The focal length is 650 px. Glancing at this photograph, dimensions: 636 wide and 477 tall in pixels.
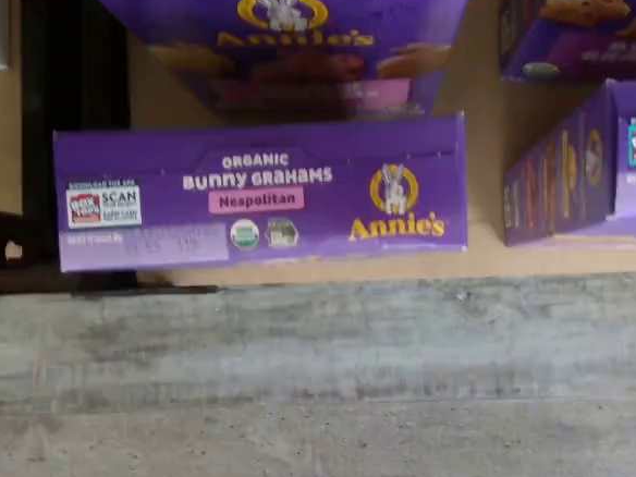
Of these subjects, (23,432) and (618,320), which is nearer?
(618,320)

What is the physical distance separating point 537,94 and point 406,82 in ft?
0.382

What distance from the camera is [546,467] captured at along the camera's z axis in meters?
0.456

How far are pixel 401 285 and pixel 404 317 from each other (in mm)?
23

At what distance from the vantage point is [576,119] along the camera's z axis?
0.814 ft

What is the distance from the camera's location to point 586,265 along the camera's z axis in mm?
399

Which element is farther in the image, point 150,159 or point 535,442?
point 535,442

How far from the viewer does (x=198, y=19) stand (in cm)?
25.8

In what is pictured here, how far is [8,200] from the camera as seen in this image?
43.8 centimetres

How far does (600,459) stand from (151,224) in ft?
1.237

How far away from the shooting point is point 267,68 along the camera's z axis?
313mm

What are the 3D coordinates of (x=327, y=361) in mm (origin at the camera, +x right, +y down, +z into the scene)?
(7, 90, 481)

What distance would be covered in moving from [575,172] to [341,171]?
97 millimetres

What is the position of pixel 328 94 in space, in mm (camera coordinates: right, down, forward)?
(6, -77, 355)

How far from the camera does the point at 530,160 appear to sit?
32.9cm

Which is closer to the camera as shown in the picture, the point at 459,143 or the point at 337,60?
the point at 459,143

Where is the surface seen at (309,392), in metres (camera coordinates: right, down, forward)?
(-0.006, 0.113, 0.481)

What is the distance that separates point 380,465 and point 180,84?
29.7 cm

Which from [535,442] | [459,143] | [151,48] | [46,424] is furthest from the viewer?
[46,424]

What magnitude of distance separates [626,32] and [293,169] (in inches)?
8.00

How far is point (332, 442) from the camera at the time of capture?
47.5cm

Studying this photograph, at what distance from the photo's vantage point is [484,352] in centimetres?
46.8

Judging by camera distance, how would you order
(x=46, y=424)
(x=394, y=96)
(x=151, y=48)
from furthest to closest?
(x=46, y=424)
(x=394, y=96)
(x=151, y=48)
